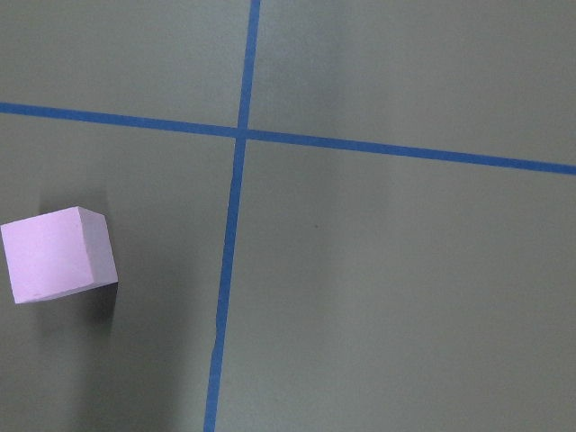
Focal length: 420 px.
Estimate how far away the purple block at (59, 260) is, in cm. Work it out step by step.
Actual size ~ 6.6 cm
Edge pixels: (49, 213), (67, 295)
Size in pixels = sqrt((67 - 49)**2 + (295 - 213)**2) = 84 px
Depth = focal length * actual size / size in pixels = 420 * 6.6 / 84 = 33.0 cm
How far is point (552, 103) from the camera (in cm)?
44.0
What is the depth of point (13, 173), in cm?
38.5
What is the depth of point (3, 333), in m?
0.366
